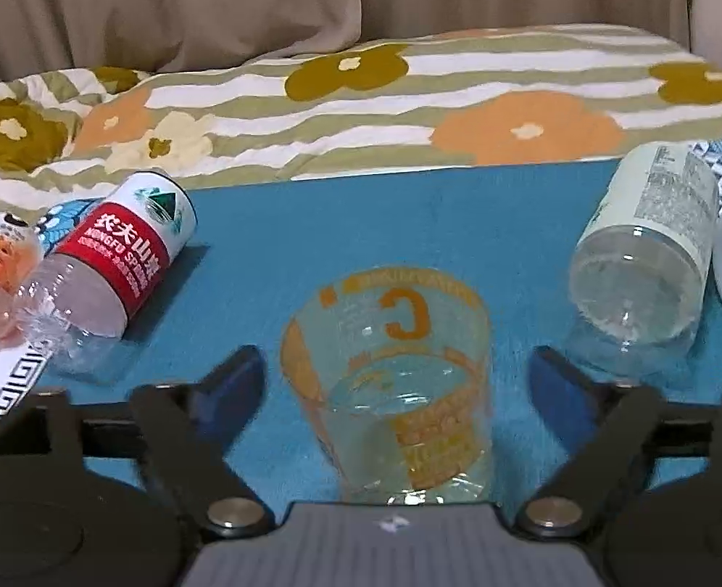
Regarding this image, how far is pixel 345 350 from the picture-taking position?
175mm

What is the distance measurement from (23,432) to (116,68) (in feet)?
5.302

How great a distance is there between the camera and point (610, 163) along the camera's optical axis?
13.41 inches

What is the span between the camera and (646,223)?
189 millimetres

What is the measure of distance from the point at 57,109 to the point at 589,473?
4.840 feet

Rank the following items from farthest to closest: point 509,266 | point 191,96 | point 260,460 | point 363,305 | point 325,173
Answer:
point 191,96
point 325,173
point 509,266
point 260,460
point 363,305

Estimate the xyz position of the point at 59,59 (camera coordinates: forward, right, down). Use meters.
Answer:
(1.341, -0.929, -0.670)

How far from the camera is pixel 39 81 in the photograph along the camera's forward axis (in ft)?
4.034

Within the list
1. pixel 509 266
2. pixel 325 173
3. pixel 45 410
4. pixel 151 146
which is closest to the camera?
pixel 45 410

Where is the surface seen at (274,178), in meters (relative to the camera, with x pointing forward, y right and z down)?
(0.805, -0.133, -0.172)

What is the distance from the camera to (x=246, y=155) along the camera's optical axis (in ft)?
2.910

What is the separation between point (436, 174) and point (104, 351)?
24.1 cm

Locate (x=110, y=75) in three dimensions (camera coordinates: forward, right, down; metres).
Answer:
(1.360, -0.739, -0.606)

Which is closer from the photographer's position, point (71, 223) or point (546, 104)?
point (71, 223)

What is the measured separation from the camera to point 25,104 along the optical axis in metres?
1.161

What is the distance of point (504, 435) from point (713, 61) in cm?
132.2

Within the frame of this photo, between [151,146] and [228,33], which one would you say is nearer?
[151,146]

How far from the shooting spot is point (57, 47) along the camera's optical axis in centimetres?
131.7

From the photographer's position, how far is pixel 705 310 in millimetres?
223

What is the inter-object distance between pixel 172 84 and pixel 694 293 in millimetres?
1211

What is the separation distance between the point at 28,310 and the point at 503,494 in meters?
0.249

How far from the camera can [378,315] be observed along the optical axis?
6.94 inches

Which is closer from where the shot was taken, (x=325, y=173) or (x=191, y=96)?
(x=325, y=173)
